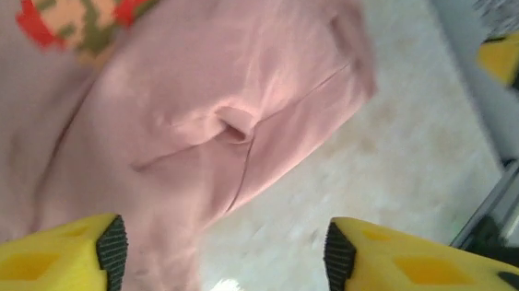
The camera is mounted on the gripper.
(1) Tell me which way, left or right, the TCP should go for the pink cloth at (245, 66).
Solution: right
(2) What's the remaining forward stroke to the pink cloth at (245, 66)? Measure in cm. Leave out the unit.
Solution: 19.0
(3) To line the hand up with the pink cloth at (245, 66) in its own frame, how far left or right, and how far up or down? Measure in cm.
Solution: right: 1.5, down: 2.5
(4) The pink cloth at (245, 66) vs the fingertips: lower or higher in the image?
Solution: higher
